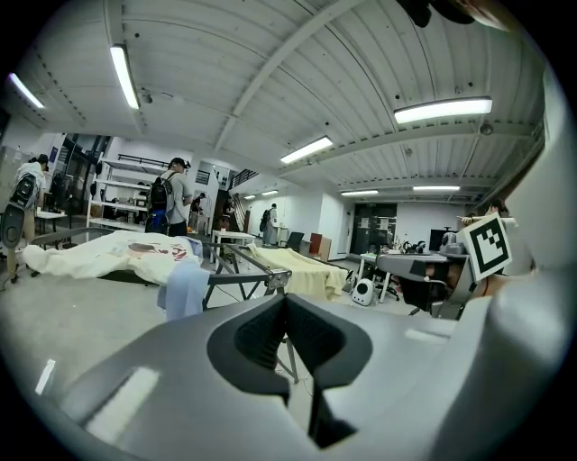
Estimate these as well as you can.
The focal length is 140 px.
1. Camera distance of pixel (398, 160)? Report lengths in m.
Maybe 2.35 m.
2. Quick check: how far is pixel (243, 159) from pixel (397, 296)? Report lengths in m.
My estimate is 4.86 m.
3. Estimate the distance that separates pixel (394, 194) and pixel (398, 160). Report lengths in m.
Just about 1.82 m.
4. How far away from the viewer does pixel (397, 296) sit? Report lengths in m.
That's 1.95 m.
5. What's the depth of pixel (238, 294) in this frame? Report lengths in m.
Somewhere near 1.78 m.
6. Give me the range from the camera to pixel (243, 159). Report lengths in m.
3.55 m from the camera.
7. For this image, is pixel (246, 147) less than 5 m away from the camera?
yes
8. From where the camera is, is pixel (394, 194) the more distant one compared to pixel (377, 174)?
yes
